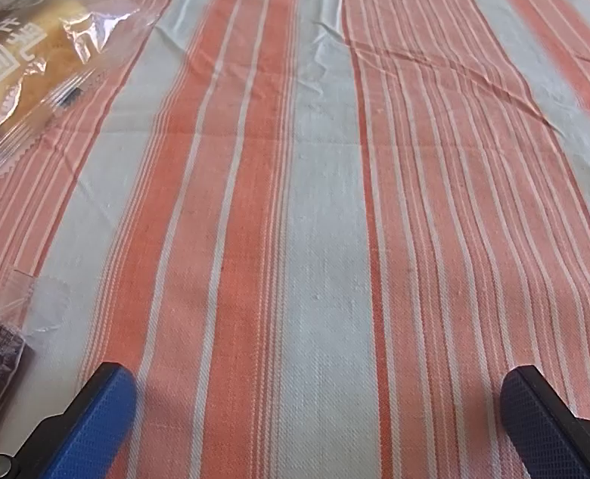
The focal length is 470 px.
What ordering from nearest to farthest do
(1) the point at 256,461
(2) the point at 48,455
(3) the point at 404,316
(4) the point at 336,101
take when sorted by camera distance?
(2) the point at 48,455
(1) the point at 256,461
(3) the point at 404,316
(4) the point at 336,101

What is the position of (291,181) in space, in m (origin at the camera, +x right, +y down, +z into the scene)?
(-0.001, -0.019, 0.155)

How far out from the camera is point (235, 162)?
162mm

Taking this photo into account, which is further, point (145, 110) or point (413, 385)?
point (145, 110)

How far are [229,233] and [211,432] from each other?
0.061 metres

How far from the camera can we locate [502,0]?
0.799 feet

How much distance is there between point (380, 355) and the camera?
117 mm

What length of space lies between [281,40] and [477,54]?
0.317 feet

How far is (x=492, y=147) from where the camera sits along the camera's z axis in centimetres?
16.1

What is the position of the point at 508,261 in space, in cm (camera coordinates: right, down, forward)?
(6.5, 0.7, 13.1)

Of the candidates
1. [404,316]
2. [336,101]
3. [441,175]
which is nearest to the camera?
[404,316]

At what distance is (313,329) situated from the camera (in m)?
0.122

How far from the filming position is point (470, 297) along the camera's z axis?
125 millimetres

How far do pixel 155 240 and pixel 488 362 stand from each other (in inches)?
4.14

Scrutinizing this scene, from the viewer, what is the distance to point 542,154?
159mm

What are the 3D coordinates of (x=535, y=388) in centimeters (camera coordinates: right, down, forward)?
(5.3, 3.3, 8.9)

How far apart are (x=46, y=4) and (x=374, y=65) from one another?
15.0cm

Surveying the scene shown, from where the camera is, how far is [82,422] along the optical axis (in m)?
0.081

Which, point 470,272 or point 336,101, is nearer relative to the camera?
point 470,272

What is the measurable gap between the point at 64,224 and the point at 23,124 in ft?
0.154

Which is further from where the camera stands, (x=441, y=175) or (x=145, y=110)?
(x=145, y=110)

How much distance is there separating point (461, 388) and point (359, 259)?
4.7cm

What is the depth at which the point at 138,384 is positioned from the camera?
115mm
